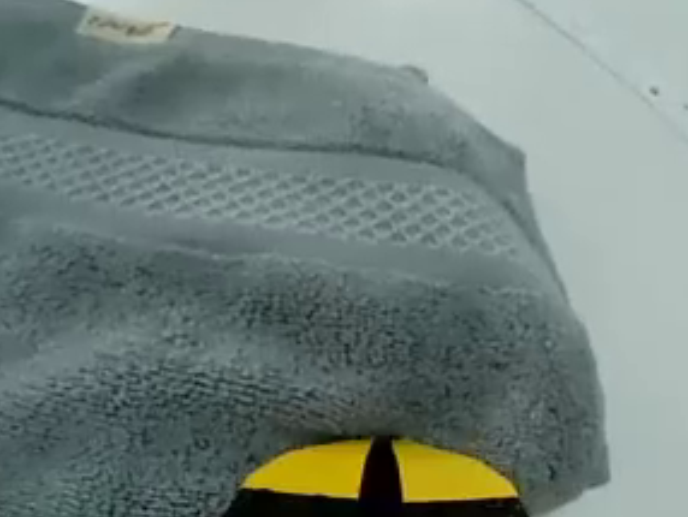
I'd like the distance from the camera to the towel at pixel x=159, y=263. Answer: Around 11.9 centimetres
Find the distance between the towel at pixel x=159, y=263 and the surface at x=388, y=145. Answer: Around 7.9 centimetres
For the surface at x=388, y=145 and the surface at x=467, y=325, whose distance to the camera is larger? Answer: The surface at x=388, y=145
